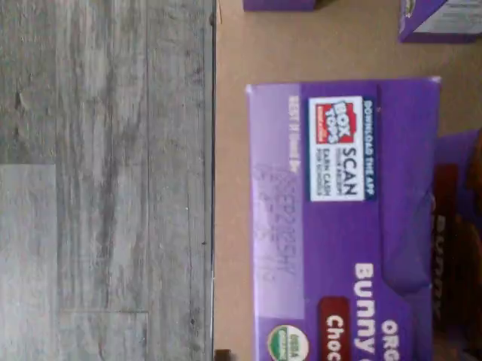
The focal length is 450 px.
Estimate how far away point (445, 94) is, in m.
0.306
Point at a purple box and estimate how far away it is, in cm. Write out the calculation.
Pixel: (342, 150)
Edge pixels: (251, 219), (430, 219)
Size in the image = 430 − 251 = 179 px
True size ≈ 4.2 cm
Distance = focal length × true size / size in the image = 450 × 4.2 / 179 = 10.6 cm
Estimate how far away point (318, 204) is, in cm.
10.7
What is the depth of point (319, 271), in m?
0.107
